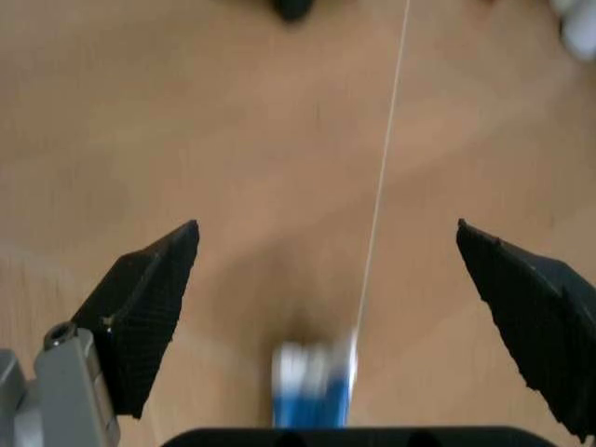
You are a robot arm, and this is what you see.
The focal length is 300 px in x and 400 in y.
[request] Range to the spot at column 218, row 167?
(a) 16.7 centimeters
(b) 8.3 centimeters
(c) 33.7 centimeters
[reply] c
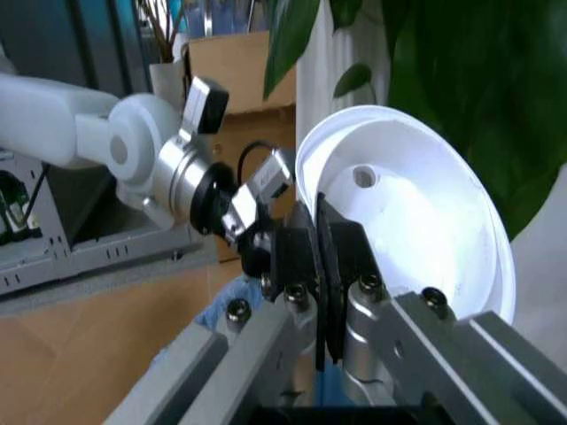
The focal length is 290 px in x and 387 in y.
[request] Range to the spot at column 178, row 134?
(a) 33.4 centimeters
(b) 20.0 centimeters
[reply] a
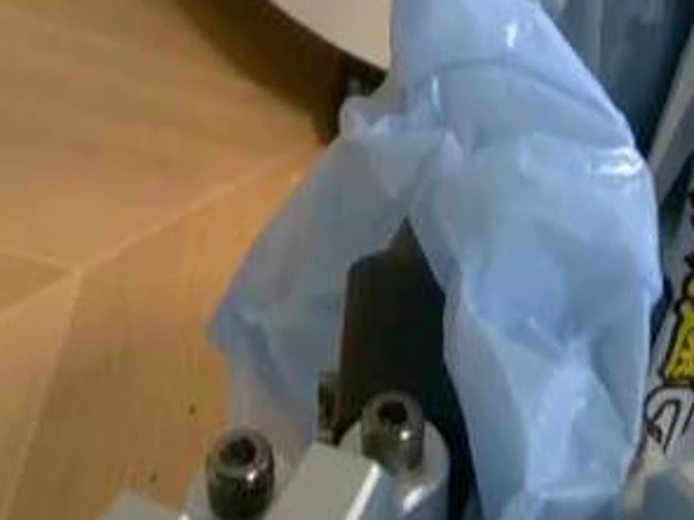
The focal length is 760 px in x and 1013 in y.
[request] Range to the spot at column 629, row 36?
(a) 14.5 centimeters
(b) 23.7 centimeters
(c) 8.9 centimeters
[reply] a
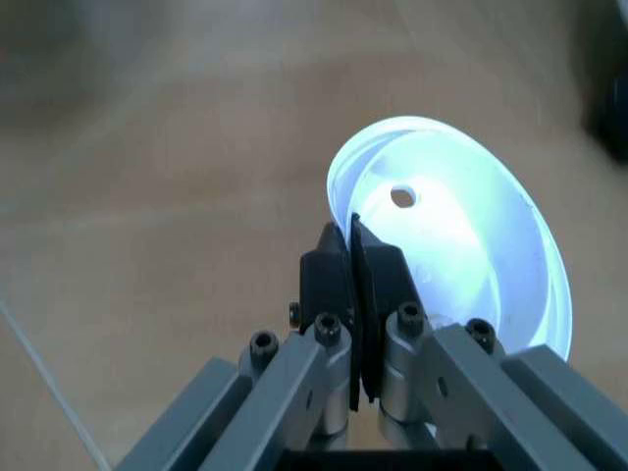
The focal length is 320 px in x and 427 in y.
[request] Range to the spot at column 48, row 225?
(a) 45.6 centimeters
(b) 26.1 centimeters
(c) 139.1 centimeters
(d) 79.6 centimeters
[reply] b
